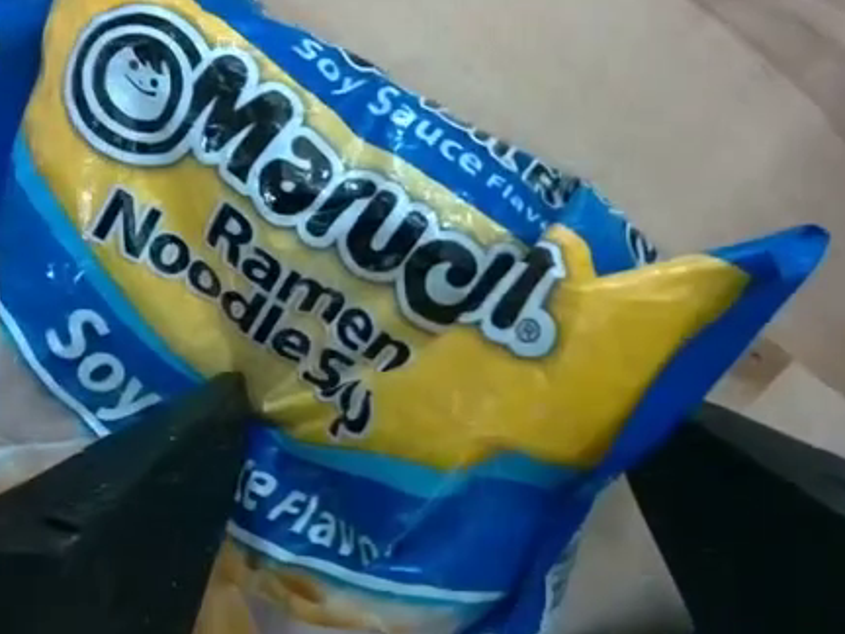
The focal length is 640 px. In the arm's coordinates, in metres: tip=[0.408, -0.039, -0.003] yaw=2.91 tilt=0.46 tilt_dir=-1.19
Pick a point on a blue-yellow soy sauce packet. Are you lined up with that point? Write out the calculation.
Blue-yellow soy sauce packet: pixel (353, 282)
Where the gripper would land: (450, 413)
Gap right in the picture ≈ -0.008 m
Gap up in the picture ≈ 0.021 m
Picture right, in the arm's axes = (cos(yaw), sin(yaw)) = (cos(2.91), sin(2.91)) = (-0.973, 0.230)
Picture up, in the arm's axes = (-sin(yaw), cos(yaw)) = (-0.230, -0.973)
Move = gap right · picture right + gap up · picture up = -0.008 · (-0.973, 0.230) + 0.021 · (-0.230, -0.973) = (0.003, -0.022) m
Goal = tip + move = (0.408, -0.039) + (0.003, -0.022) = (0.411, -0.061) m
Length of the move = √(0.003² + (-0.022)²) = 0.022 m
Lined up (within 0.02 m)? 0.022 ≥ 0.02, so no
